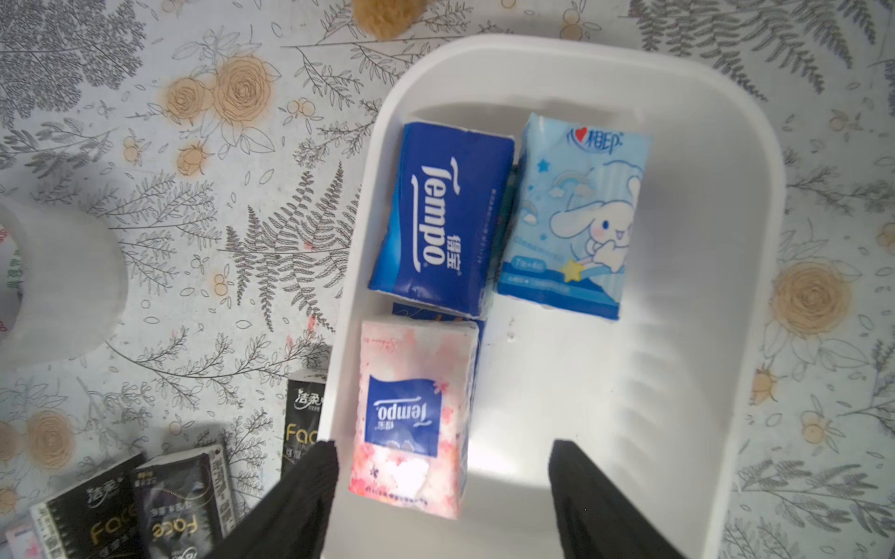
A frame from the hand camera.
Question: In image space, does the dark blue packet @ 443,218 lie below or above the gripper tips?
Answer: above

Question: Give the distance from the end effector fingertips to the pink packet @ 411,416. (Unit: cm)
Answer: about 3.9 centimetres

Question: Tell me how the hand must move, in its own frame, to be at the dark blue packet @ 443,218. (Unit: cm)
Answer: left: 0.1 centimetres, up: 5.0 centimetres, forward: 6.6 centimetres

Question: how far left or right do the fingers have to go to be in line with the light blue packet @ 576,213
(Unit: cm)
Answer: right: 5.2 centimetres

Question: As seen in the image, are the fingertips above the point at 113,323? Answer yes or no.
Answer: no

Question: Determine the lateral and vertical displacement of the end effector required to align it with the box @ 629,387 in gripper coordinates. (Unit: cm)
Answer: right: 10.7 centimetres, down: 4.6 centimetres

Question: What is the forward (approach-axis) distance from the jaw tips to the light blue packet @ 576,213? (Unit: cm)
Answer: about 6.1 centimetres

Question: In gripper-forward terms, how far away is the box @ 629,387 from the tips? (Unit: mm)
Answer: about 75 millimetres

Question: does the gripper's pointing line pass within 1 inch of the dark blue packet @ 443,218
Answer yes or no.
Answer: no

